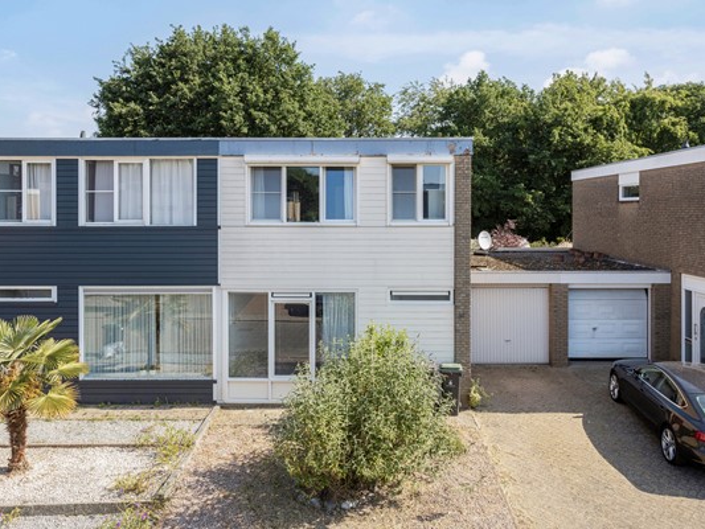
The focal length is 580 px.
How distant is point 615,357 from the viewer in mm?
17171

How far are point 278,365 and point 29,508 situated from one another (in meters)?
5.75

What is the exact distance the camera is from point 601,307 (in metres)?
17.2

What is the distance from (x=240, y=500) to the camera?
8826 mm

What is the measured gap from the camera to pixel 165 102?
102 feet

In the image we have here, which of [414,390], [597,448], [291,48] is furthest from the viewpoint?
[291,48]

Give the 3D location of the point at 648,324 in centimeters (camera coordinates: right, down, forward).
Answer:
(883, 179, 1703)

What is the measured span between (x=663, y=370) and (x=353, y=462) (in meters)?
6.98

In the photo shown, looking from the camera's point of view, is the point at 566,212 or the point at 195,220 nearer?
the point at 195,220

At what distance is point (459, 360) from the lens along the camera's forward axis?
13.1 metres

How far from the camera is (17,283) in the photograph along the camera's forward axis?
13.3m

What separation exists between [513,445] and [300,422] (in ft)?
16.4

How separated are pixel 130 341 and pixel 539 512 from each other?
949 centimetres

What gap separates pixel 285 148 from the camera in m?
13.1

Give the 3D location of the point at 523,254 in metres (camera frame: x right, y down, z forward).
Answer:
(6.44, -0.38, 21.68)

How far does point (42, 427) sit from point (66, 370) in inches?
124

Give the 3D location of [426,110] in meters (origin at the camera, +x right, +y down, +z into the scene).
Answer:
(5.99, -12.45, 46.69)

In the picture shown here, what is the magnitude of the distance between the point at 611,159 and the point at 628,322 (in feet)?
60.2

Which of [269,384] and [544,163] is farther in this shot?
[544,163]

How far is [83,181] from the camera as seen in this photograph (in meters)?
13.3

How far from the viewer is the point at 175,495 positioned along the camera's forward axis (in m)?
9.02

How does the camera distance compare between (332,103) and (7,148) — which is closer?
(7,148)

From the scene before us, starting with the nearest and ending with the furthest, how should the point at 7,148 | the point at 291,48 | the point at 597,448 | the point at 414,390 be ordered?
1. the point at 414,390
2. the point at 597,448
3. the point at 7,148
4. the point at 291,48
